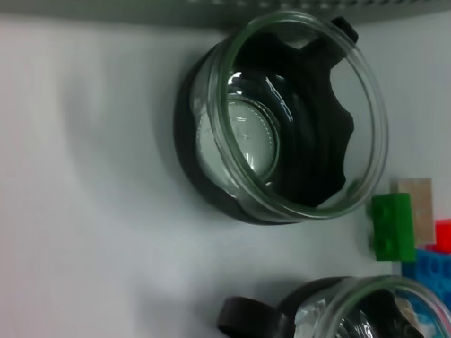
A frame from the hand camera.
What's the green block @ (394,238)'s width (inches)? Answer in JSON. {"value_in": 0.7}
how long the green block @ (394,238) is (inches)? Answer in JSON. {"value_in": 1.2}
